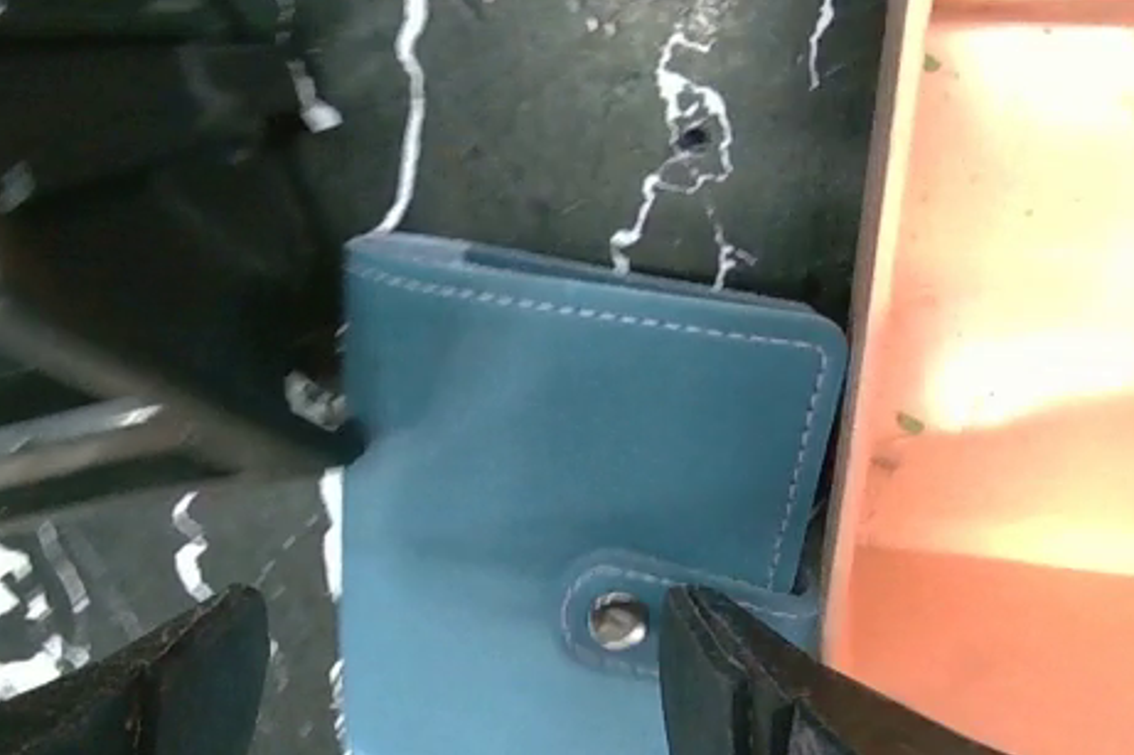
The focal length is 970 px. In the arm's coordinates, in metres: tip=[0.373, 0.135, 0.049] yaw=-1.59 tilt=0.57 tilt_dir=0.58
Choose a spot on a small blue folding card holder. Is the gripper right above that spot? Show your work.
Small blue folding card holder: pixel (586, 434)
Spot straight below the gripper: (490, 563)
Offset right in the picture ≈ 0.016 m
Offset up in the picture ≈ 0.025 m
Picture right, in the arm's axes = (cos(yaw), sin(yaw)) = (cos(-1.59), sin(-1.59)) = (-0.019, -1.000)
Picture up, in the arm's axes = (-sin(yaw), cos(yaw)) = (1.000, -0.019)
Move = offset right * picture right + offset up * picture up = 0.016 * (-0.019, -1.000) + 0.025 * (1.000, -0.019) = (0.025, -0.016) m
Target = tip + move = (0.373, 0.135) + (0.025, -0.016) = (0.398, 0.119) m
Length of the move = sqrt(0.025^2 + (-0.016)^2) = 0.030 m
Lined up (within 0.02 m)? 0.030 >= 0.02, so no
